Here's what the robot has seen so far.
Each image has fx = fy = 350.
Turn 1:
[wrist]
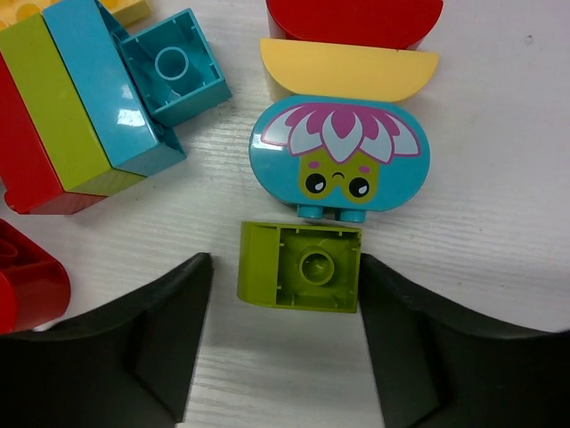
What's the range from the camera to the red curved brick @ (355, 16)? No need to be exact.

12 centimeters

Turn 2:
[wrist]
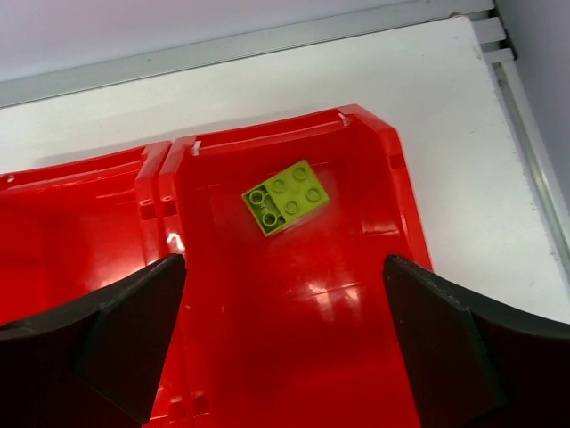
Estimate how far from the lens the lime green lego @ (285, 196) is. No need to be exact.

22 centimeters

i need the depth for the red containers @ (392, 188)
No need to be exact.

17 centimeters

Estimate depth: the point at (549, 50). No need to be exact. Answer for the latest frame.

27 centimeters

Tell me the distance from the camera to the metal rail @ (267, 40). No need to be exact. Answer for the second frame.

28 centimeters

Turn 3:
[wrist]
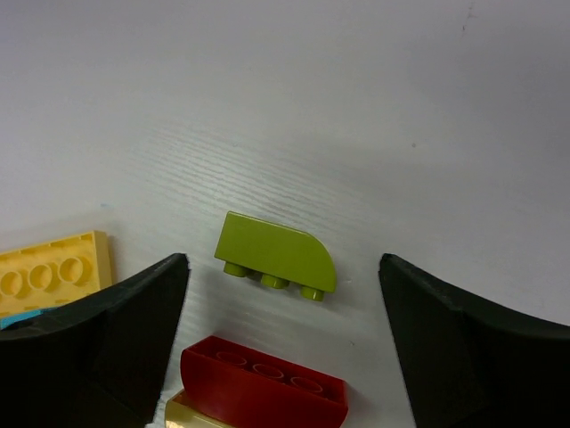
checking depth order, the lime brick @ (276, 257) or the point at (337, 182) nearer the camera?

the lime brick @ (276, 257)

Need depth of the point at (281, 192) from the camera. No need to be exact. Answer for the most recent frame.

17 centimeters

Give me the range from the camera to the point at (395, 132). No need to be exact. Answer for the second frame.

17 centimeters

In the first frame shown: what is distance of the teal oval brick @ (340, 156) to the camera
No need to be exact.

12 centimeters

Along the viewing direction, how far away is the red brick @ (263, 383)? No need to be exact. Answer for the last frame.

12 centimeters

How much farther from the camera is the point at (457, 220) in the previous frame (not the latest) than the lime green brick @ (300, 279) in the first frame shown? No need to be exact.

11 centimeters

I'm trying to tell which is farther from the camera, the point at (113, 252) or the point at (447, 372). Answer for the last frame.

the point at (113, 252)

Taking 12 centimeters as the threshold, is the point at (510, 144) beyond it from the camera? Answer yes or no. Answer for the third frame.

yes

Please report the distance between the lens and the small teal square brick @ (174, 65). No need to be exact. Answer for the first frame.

14 centimeters

